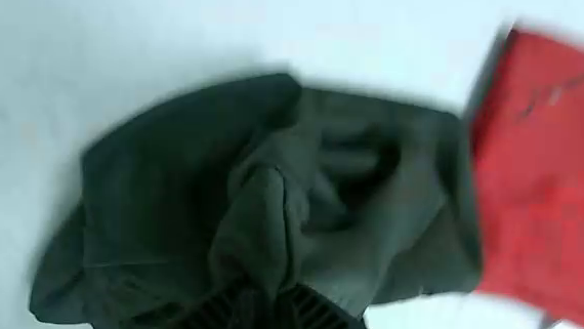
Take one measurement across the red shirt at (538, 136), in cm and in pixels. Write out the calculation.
True size ≈ 14.4 cm
Opposite edges: (538, 32), (538, 306)
Size in the image = 306 - 32 = 274 px
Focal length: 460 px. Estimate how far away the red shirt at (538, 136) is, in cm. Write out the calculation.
Depth = focal length * true size / size in the image = 460 * 14.4 / 274 = 24.2 cm
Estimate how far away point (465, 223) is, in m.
0.220
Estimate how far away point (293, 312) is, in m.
0.117
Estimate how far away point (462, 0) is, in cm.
25.4
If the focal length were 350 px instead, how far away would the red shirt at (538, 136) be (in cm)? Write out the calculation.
Depth = focal length * true size / size in the image = 350 * 14.4 / 274 = 18.4 cm
